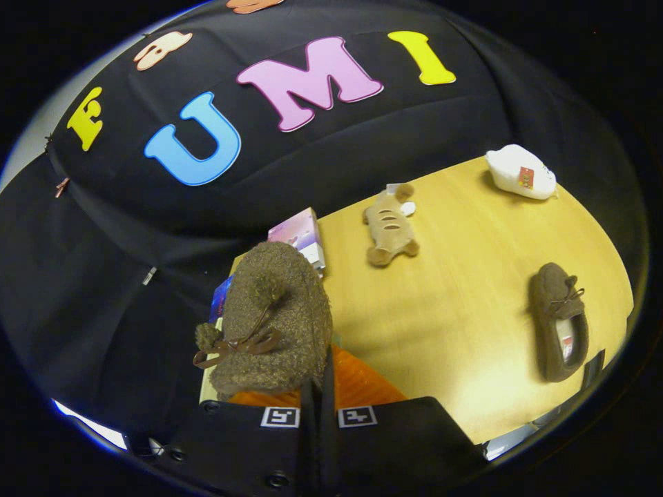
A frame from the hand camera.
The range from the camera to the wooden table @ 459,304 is 35.3 cm.
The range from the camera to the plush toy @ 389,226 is 49.2 cm.
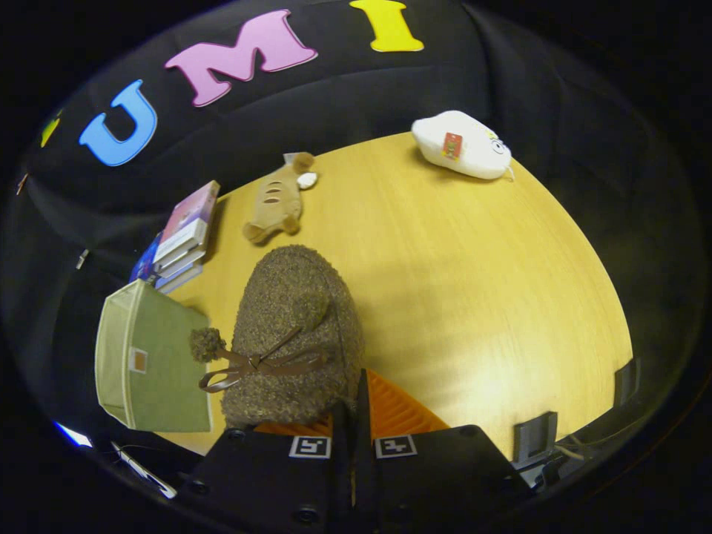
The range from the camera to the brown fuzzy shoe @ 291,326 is 12.0 cm.
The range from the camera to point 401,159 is 48.9 cm.
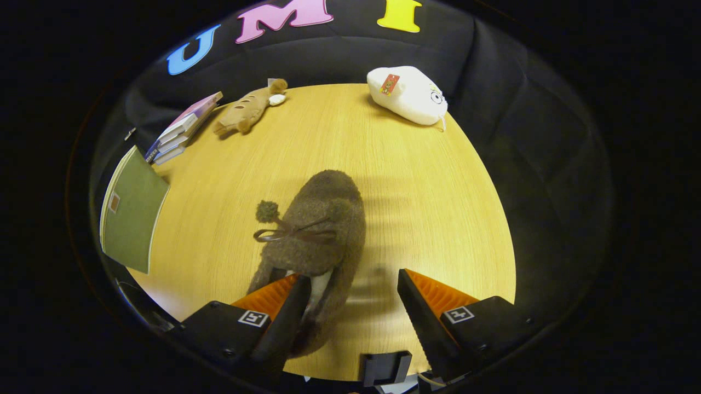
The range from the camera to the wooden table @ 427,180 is 25.3 cm.
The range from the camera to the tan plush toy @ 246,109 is 30.8 cm.
